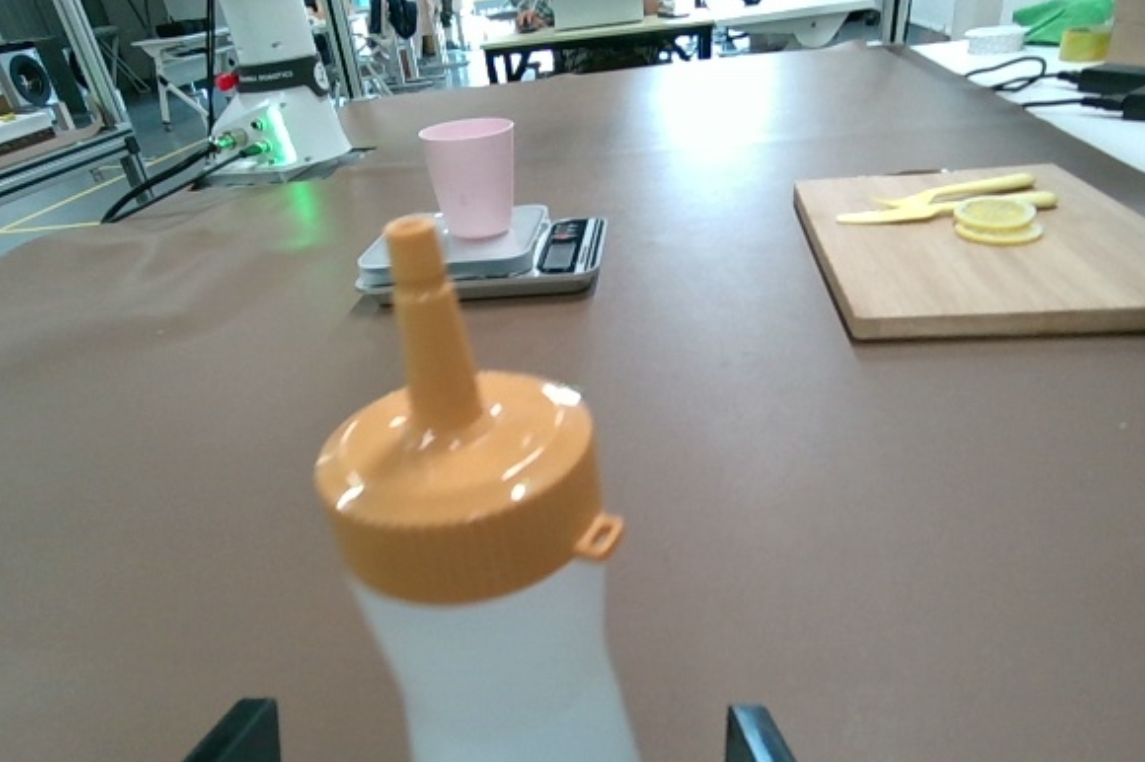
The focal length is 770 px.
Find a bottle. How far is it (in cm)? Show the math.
Pixel: (504, 755)
Edge pixels: (364, 611), (619, 539)
Span in the image = √((619 − 364)² + (611 − 539)²) = 265 px
Actual span ≈ 5.1 cm
Distance from the camera = focal length × actual span ÷ span in the image = 770 × 5.1 ÷ 265 = 14.8 cm
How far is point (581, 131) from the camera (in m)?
1.15
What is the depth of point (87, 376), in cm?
58.2
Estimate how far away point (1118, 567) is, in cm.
30.6
